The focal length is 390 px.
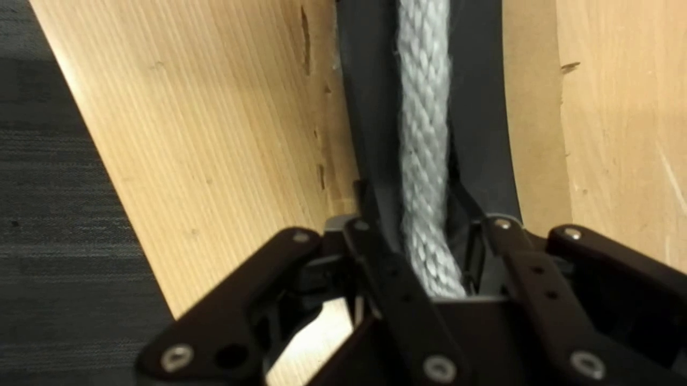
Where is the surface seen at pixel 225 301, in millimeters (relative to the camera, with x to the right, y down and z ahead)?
(-28, 25, 92)

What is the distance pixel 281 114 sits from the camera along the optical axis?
0.231 metres

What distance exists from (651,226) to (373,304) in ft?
0.938

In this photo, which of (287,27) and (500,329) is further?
(287,27)

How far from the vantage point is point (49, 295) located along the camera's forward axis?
4.023 feet

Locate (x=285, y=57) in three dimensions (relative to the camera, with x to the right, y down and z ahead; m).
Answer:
(-0.034, -0.079, 0.228)

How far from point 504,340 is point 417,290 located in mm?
20

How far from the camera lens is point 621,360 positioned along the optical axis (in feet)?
0.247

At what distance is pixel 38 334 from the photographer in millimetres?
1239

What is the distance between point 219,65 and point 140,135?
60 mm

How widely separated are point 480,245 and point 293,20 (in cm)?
16.8

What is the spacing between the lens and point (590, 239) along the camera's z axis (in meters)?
0.119

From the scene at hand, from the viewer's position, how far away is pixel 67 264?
1.224m

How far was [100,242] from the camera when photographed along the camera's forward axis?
4.028 ft

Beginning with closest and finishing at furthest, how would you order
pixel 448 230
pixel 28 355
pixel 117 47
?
pixel 448 230 < pixel 117 47 < pixel 28 355

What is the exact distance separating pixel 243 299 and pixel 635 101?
0.946ft

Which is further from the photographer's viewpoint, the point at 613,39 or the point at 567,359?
the point at 613,39

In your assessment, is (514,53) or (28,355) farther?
(28,355)

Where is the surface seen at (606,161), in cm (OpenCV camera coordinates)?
(17.6, -2.2, 26.6)

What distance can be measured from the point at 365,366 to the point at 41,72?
1.443 meters

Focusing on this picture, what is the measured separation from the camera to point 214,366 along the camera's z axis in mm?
76

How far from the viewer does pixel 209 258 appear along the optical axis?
0.235 metres

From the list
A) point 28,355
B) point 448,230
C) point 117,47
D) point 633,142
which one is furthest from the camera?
point 28,355
